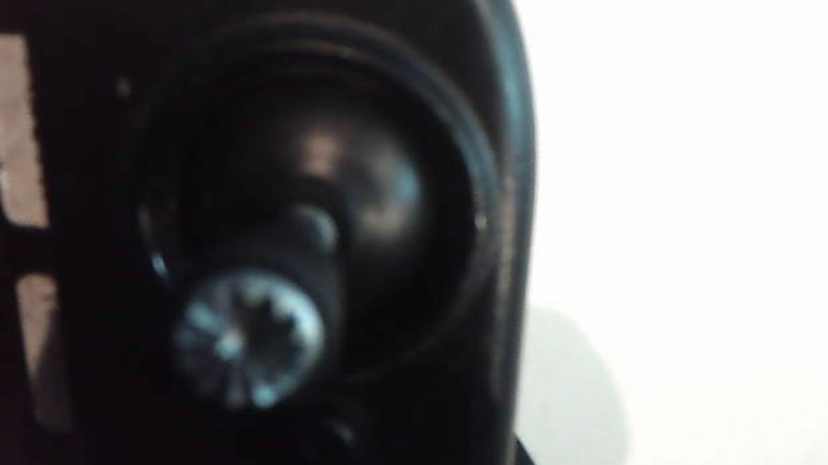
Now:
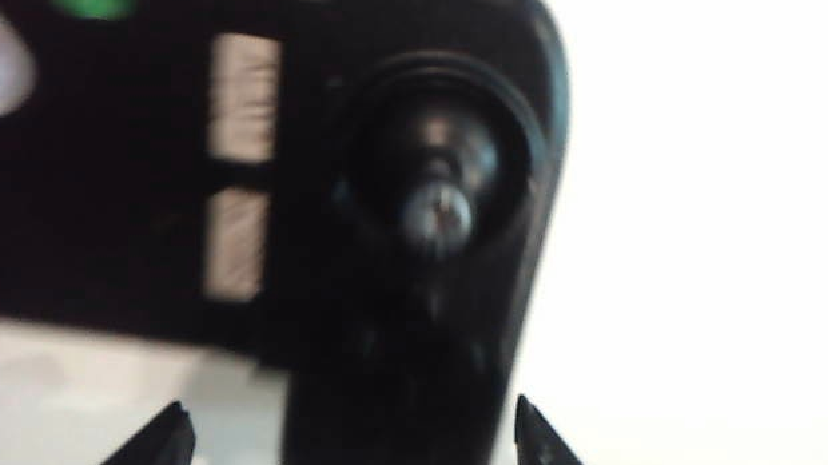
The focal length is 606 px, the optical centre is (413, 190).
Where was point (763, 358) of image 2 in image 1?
out of view
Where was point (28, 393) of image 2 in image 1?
out of view
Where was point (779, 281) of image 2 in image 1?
out of view
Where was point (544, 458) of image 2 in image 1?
on the gripper
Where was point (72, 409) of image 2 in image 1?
out of view
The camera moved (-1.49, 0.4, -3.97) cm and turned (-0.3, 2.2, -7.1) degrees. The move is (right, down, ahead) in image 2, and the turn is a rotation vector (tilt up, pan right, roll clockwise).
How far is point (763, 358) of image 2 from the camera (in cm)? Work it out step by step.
In image 1: out of view, so can't triangulate
Estimated depth ≈ 14.3 cm
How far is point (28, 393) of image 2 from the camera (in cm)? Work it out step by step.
In image 1: out of view, so can't triangulate
Estimated depth ≈ 15.4 cm
